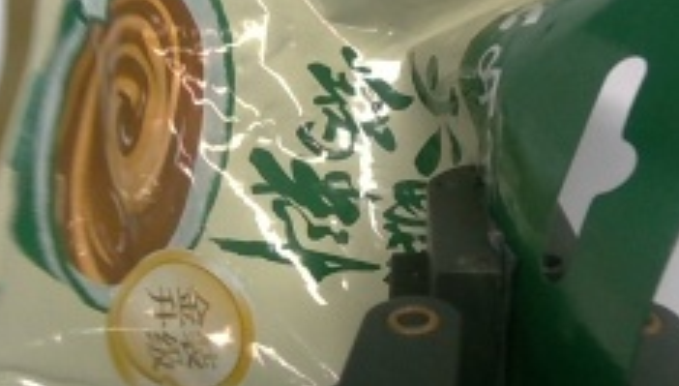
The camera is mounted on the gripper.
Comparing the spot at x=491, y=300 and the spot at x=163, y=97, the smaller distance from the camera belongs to the spot at x=491, y=300.
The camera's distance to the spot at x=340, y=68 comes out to 143 millimetres.
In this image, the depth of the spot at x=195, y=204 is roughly 130 millimetres.
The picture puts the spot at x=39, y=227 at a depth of 132 millimetres.
